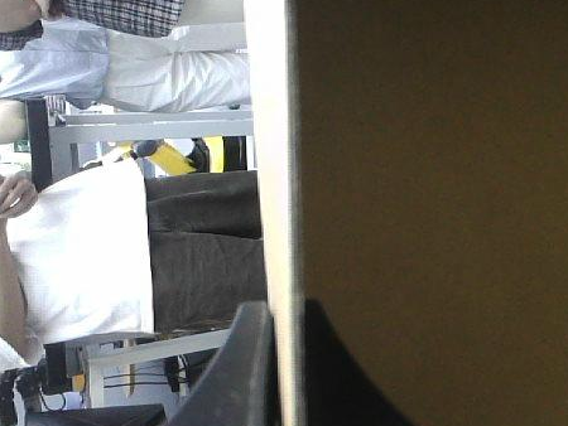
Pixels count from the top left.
depth of point [77, 160]
Report lengths in metres. Just the number.

1.50

Would you say point [131, 100] sits under 0.9 m away from the camera? Reply YES or NO.

NO.

Let me know the depth of point [165, 232]. Report lengths in metres. Just the number.

1.30

I need the actual distance from point [15, 135] to point [183, 243], not the on-screen one. Report lengths in metres. Just the number.

0.54

